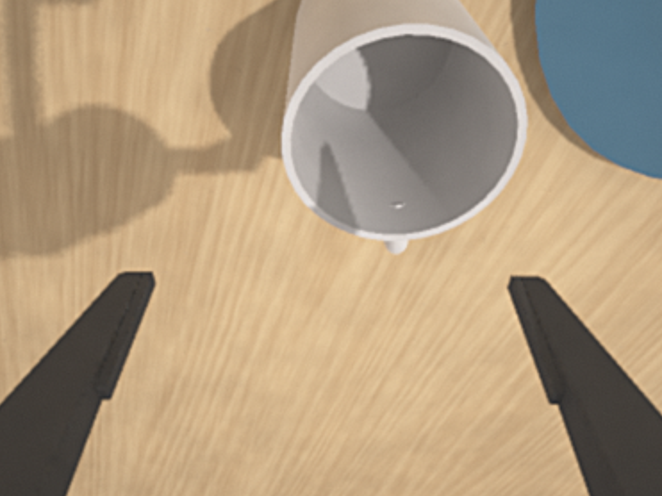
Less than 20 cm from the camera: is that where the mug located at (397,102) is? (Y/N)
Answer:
N.
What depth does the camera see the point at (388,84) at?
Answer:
Approx. 27.9 cm.
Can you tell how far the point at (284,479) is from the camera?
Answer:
Approx. 57.1 cm.
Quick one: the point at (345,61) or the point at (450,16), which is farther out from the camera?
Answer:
The point at (345,61).
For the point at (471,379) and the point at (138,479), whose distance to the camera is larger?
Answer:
The point at (138,479).
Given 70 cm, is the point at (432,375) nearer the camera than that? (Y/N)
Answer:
Y.
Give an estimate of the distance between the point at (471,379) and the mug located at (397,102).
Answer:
Approx. 27.5 cm.
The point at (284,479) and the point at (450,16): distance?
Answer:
Approx. 52.2 cm.
